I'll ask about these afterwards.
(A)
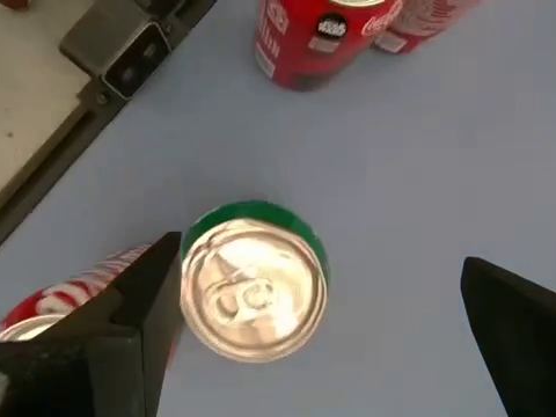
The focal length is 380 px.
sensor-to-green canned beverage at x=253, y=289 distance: 13.3 centimetres
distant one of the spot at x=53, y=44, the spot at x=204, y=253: The spot at x=53, y=44
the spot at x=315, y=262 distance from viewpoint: 13.5 centimetres
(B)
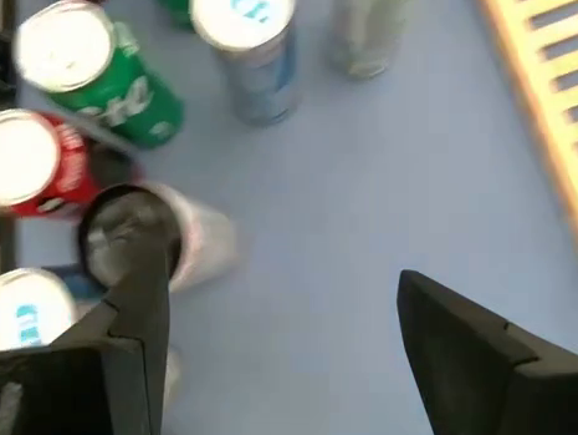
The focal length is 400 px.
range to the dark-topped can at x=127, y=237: 18.1 centimetres
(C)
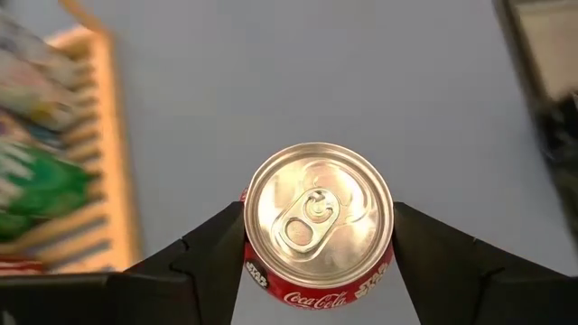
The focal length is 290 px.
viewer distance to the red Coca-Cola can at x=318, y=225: 10.0 centimetres
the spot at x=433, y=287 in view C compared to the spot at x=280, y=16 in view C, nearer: The spot at x=433, y=287 in view C
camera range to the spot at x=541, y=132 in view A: 27.3 centimetres
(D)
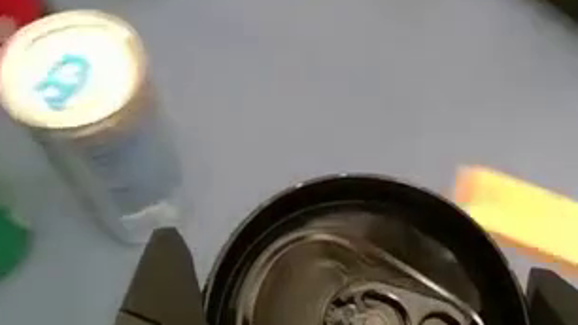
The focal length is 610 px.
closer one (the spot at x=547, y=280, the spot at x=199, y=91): The spot at x=547, y=280
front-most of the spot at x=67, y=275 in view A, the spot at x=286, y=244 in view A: The spot at x=286, y=244 in view A
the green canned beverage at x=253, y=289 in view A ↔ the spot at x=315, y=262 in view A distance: 2.4 centimetres
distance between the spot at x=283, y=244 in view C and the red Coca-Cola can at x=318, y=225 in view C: 1.4 centimetres
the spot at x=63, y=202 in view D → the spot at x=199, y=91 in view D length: 10.8 centimetres
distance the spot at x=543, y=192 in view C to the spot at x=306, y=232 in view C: 25.5 centimetres
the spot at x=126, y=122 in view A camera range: 24.2 centimetres
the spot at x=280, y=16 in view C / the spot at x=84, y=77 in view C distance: 27.2 centimetres
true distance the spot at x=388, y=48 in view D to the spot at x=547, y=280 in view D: 35.0 centimetres
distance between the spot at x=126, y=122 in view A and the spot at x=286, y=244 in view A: 15.8 centimetres
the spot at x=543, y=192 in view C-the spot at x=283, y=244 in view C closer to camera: The spot at x=283, y=244 in view C
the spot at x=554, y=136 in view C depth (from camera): 23.6 centimetres
